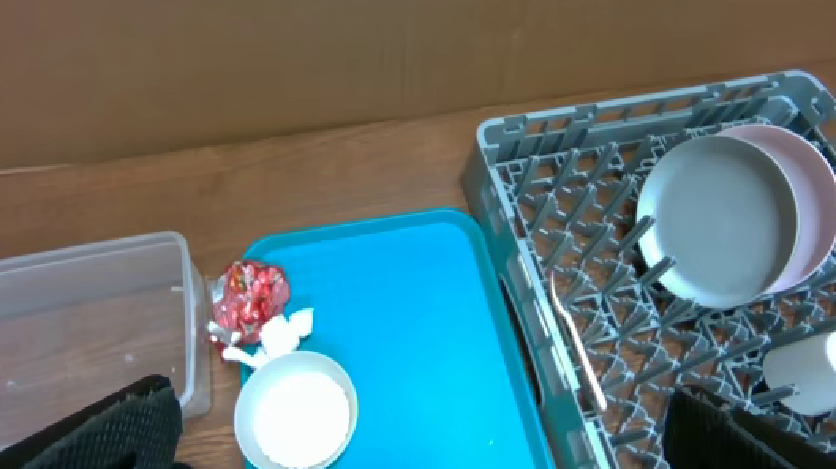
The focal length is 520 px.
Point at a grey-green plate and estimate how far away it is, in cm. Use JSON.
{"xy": [715, 195], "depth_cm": 56.0}
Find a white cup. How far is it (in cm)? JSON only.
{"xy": [830, 363], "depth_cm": 48.4}
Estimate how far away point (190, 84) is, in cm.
61.9
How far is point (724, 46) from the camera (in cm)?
76.4
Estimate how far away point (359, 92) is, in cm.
68.9
